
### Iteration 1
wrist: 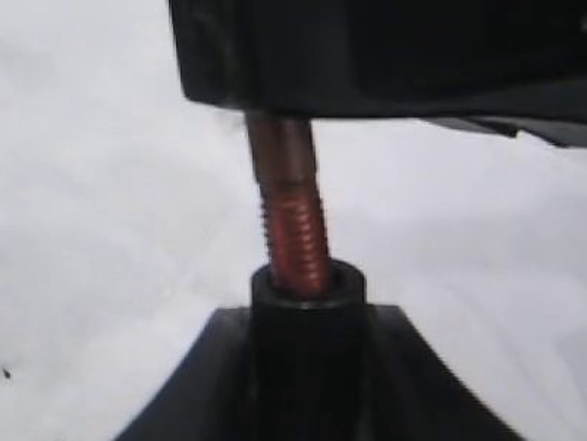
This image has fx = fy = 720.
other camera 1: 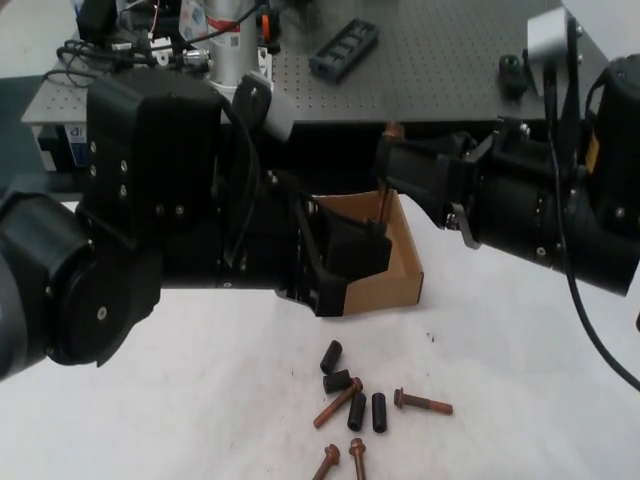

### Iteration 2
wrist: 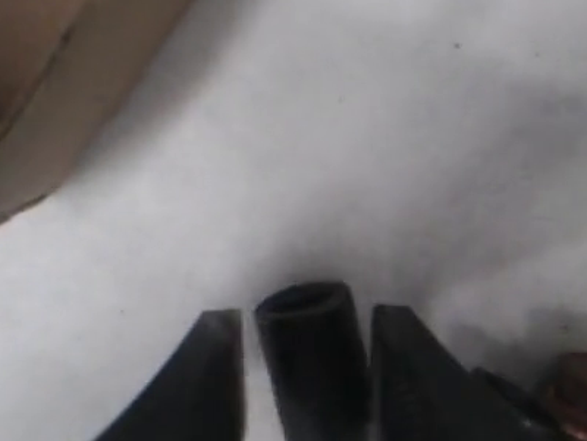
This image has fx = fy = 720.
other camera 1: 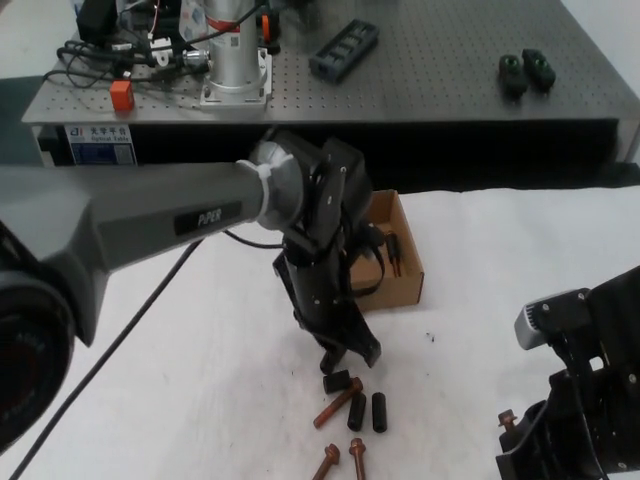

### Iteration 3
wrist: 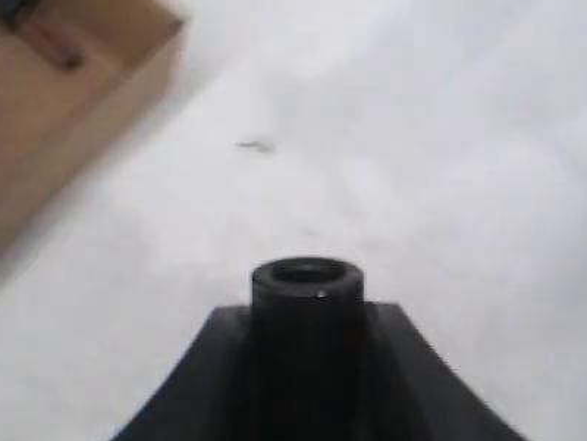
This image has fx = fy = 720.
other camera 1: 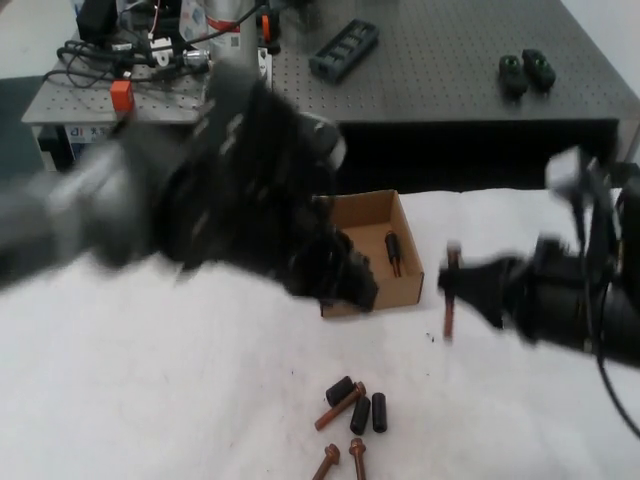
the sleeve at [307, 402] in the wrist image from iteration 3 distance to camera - 108 millimeters
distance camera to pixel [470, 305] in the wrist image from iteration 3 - 367 millimeters
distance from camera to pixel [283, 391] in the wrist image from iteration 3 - 108 millimeters
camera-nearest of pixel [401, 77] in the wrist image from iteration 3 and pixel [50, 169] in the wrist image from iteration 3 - Pixel [50, 169] in the wrist image from iteration 3
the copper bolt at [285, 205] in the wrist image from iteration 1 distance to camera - 100 millimeters
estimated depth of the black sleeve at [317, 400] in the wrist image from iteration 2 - 120 millimeters
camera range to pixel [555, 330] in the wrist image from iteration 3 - 369 millimeters
